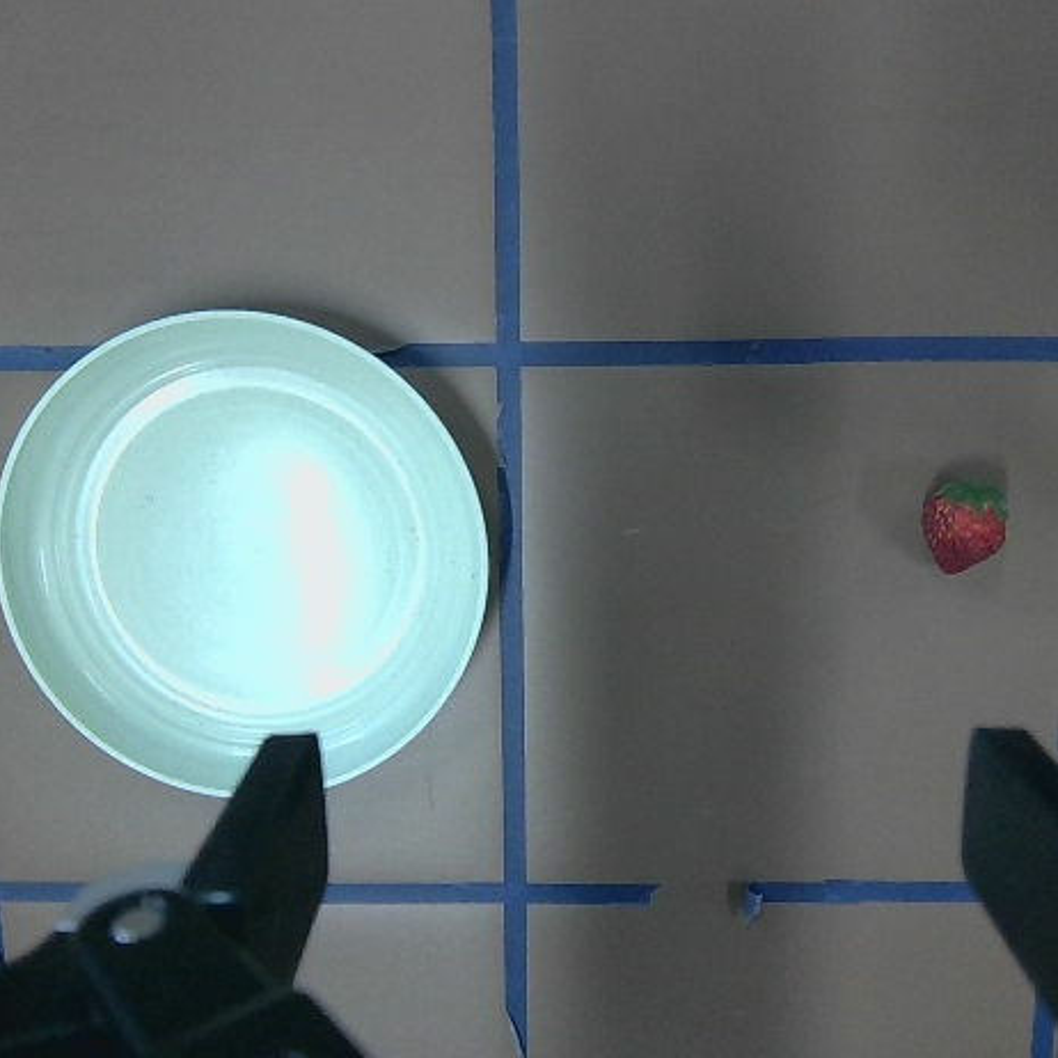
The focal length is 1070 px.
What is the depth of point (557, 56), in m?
0.408
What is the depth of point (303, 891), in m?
0.134
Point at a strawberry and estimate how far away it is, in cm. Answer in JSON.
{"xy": [962, 514], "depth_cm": 41.1}
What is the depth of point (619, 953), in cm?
47.8
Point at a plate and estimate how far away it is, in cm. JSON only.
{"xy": [239, 532], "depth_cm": 44.0}
